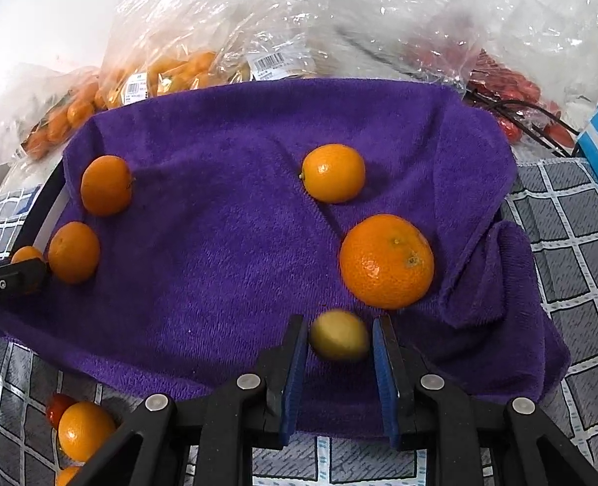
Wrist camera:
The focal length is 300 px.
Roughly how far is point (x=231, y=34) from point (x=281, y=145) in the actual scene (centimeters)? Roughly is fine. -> Roughly 15 cm in a straight line.
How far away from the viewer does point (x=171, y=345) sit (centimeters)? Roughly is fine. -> It's roughly 14 cm from the lens.
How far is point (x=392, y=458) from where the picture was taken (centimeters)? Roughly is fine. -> 10 cm.
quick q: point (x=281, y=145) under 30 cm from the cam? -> Yes
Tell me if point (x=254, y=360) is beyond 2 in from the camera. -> Yes
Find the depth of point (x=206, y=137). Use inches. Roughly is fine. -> That's 9 in.
